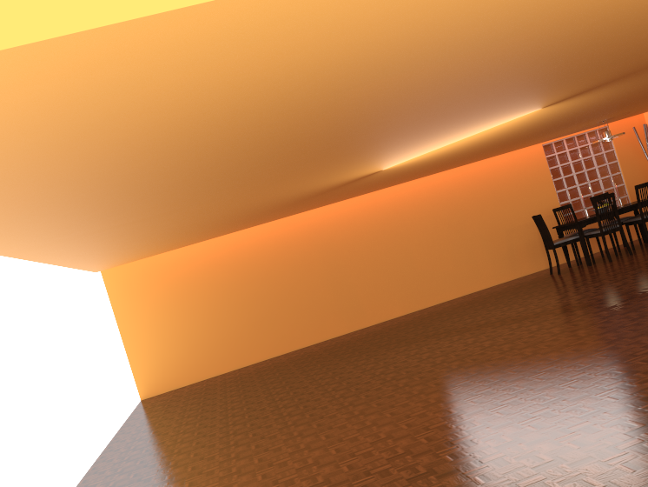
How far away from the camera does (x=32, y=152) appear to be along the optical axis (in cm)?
293

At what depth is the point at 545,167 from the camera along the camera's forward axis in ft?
35.9

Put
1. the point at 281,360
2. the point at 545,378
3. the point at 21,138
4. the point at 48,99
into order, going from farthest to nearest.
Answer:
1. the point at 281,360
2. the point at 545,378
3. the point at 21,138
4. the point at 48,99

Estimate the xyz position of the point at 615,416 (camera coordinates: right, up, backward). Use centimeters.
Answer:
(127, -75, -327)

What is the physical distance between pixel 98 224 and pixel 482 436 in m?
3.12

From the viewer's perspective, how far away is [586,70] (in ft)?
16.6

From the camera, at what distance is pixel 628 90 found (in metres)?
7.04

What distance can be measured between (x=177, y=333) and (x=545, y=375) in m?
6.55

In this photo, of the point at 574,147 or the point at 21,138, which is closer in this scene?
the point at 21,138

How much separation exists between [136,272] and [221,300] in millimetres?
1135

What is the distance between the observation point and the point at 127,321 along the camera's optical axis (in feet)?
33.0

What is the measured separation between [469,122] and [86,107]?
387 cm

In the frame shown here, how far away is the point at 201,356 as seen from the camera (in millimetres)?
10143

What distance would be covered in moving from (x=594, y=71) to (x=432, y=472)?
320cm

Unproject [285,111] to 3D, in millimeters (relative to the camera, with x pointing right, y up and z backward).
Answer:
(-174, 597, -3534)

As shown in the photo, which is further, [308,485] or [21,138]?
[308,485]

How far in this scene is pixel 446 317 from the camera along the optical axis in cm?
871

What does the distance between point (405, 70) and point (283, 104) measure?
1.83 ft

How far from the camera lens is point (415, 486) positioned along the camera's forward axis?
10.4 feet

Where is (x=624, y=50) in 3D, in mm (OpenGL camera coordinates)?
(1830, 1179, -4658)

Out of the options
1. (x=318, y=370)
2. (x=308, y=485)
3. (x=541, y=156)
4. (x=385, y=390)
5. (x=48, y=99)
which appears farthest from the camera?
(x=541, y=156)

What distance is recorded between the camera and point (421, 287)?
10.6m

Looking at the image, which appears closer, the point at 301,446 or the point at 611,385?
the point at 611,385
